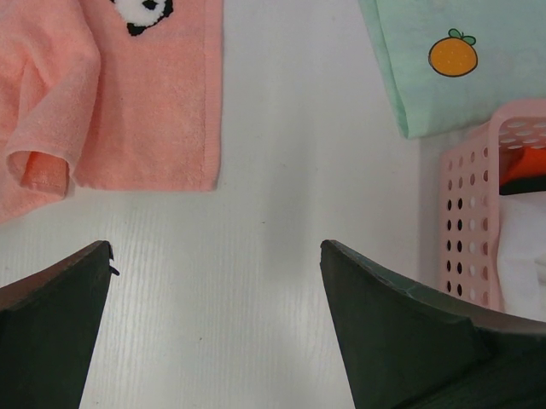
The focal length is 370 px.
How far left/right must the TCP travel to sit in line with the pink towel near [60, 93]?
Roughly 12.0 cm to the left.
Tell me the gap between the fingertips and the basket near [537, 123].
The gap is 22.0 cm.
How far must you still advance to be level with the pink towel?
The pink towel is 16.5 cm ahead.
